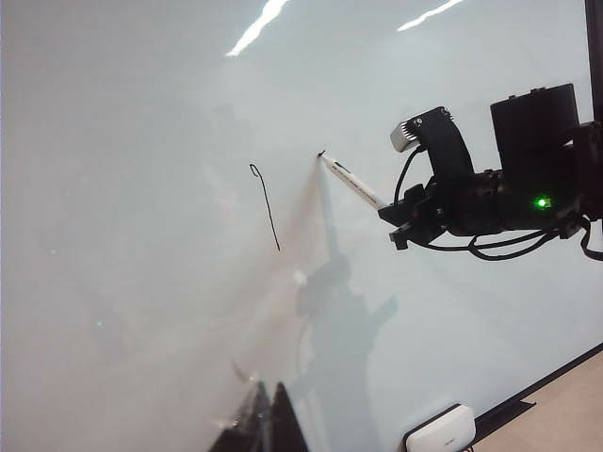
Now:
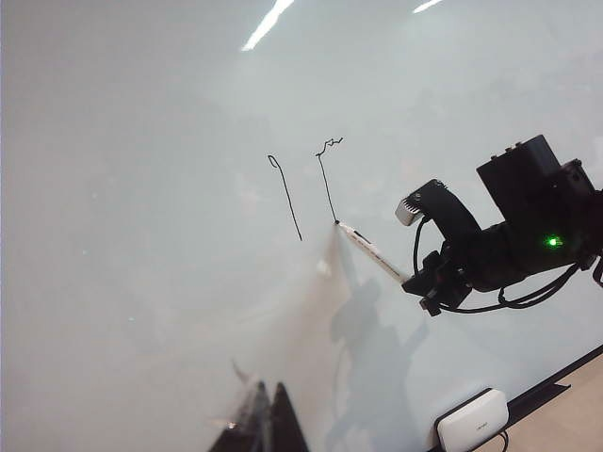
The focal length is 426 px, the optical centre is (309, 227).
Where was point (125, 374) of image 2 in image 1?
[90, 381]
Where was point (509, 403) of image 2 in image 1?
[476, 419]
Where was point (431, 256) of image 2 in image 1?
moved
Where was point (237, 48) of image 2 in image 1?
[222, 54]
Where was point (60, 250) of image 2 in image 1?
[27, 251]
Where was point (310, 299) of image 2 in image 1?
[285, 310]
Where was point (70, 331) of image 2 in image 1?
[33, 335]
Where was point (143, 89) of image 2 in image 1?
[124, 90]
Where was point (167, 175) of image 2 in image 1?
[144, 178]
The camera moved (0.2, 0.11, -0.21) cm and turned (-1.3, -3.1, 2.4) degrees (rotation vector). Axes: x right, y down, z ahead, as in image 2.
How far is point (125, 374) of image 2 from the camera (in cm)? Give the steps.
Same point in image 1: (90, 381)
Lens distortion: small
Without the rotation = (90, 381) rotated by (1.3, 3.1, -2.4) degrees = (126, 375)
Disparity in x = 126 - 125 = 1 px, too small to triangulate
Estimated depth ≈ 49.5 cm
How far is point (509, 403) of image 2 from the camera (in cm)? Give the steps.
Same point in image 1: (476, 419)
Lens distortion: small
Without the rotation = (476, 419) rotated by (1.3, 3.1, -2.4) degrees = (509, 404)
Disparity in y = 404 - 403 = 1 px, too small to triangulate
Estimated depth ≈ 73.4 cm
